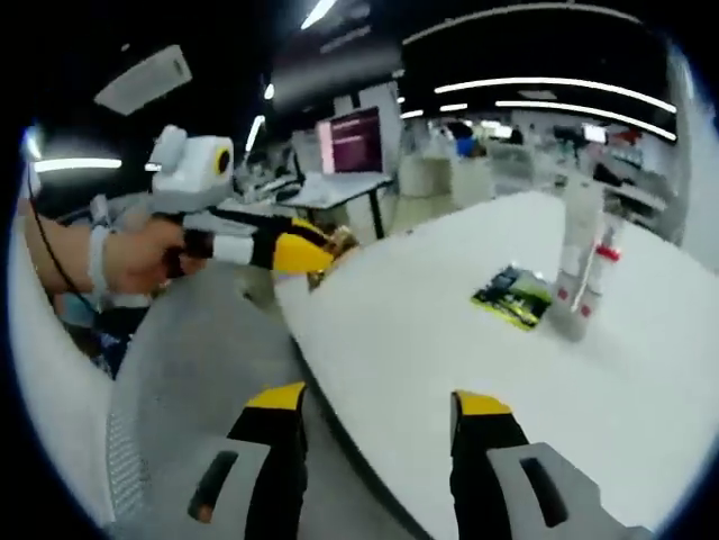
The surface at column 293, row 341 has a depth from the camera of 36.0 cm.
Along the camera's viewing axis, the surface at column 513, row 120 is 349.2 cm out.
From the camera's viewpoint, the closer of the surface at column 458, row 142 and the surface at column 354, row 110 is the surface at column 354, row 110.
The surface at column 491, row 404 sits 8.4 cm from the camera.
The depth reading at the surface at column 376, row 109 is 56.0 cm.
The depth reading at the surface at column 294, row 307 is 42.2 cm.
